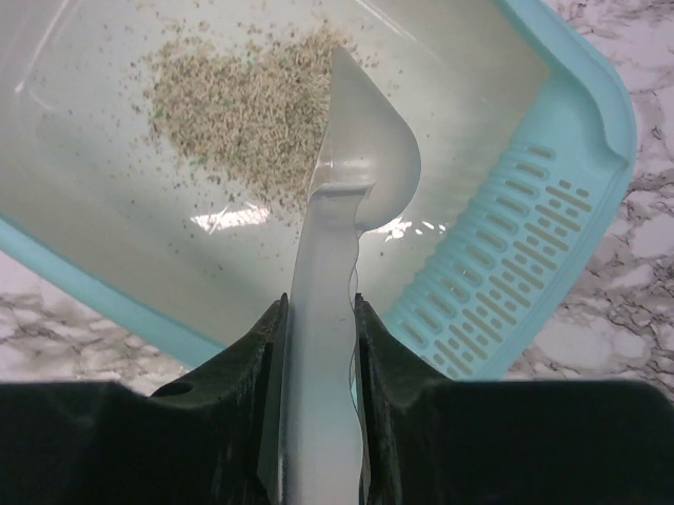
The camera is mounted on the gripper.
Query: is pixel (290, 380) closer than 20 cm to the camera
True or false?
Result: true
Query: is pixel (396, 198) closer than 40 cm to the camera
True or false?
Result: true
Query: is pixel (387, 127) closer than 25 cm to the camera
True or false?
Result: true
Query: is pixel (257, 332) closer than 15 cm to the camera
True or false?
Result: true
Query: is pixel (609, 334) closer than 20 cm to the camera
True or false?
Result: false
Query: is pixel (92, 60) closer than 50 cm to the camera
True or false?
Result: true
